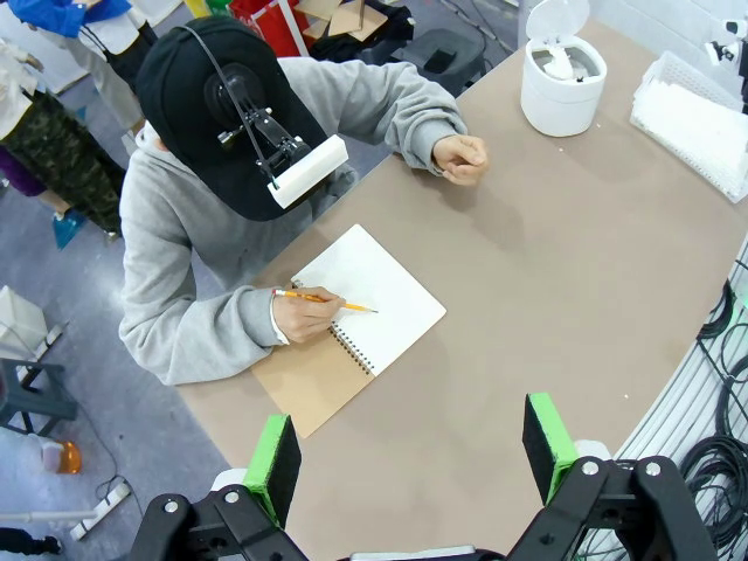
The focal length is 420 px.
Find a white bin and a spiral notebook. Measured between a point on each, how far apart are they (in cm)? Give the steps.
White bin: pixel (562, 98), depth ≈ 58.8 cm
Spiral notebook: pixel (310, 379), depth ≈ 61.2 cm
Offset across the image ≈ 59.3 cm
Depth offset = 61.2 − 58.8 = 2.4 cm
Straight-line distance = √(offset across the image² + depth offset²) = √(59.3² + 2.4²) = 59.3 cm
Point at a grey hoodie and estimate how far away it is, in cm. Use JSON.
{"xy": [182, 338], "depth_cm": 59.4}
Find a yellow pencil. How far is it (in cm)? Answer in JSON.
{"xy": [276, 292], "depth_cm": 58.8}
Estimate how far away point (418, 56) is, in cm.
146.8
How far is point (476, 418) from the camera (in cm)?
55.4
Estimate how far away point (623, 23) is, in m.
1.34
